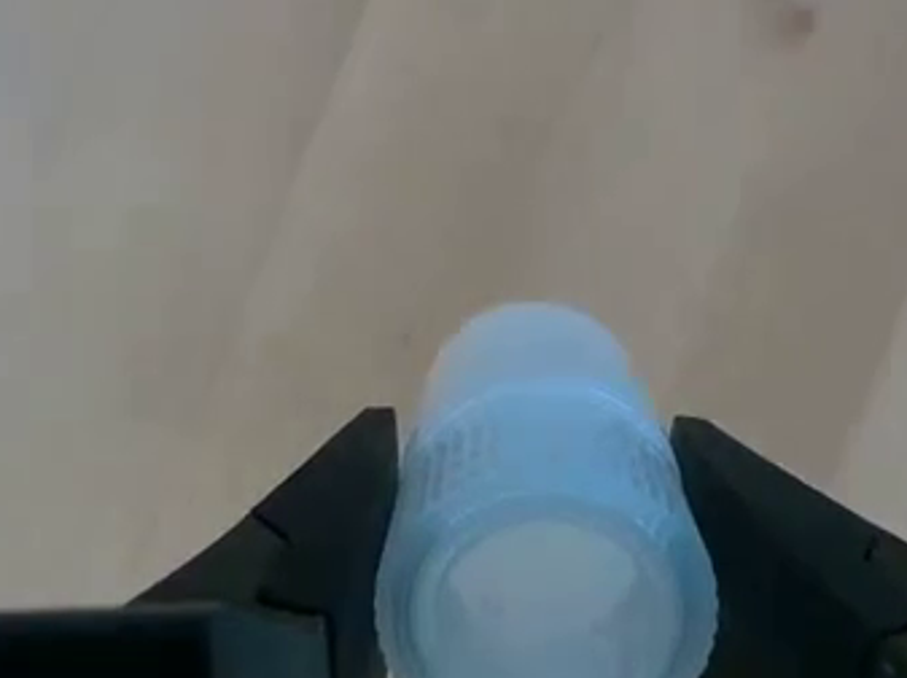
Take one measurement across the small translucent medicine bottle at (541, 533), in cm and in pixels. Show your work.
Real span ≈ 3.0 cm
Edges: (397, 504), (711, 568)
Span in the image = √((711 − 397)² + (568 − 504)²) = 320 px
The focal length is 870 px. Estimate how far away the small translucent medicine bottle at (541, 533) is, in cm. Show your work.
Distance = focal length × real span / span in the image = 870 × 3.0 / 320 = 8.2 cm
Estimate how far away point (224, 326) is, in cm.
18.9
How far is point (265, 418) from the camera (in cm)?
19.1
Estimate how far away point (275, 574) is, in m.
0.066
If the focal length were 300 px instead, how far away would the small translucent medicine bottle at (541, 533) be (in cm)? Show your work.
Distance = focal length × real span / span in the image = 300 × 3.0 / 320 = 2.8 cm
